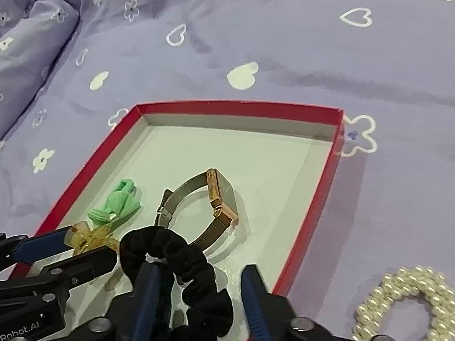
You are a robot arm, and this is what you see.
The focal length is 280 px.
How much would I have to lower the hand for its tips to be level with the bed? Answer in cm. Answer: The tips are 4 centimetres up.
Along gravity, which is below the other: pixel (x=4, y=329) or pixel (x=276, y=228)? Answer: Pixel (x=276, y=228) is lower.
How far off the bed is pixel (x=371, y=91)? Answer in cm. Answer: Its height is 0 centimetres.
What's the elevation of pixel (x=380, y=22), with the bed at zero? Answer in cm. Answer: It's 2 centimetres up.
